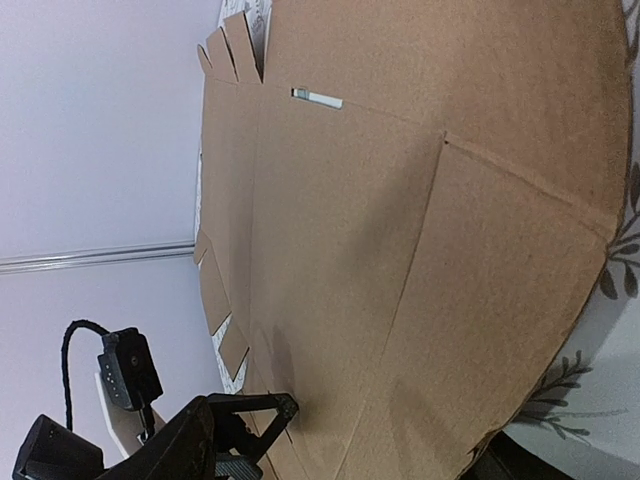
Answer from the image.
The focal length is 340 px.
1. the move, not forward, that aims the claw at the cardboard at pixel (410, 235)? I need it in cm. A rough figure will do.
3 centimeters to the right, 4 centimeters up
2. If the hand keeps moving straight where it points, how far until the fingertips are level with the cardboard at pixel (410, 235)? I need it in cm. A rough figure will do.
3 centimeters
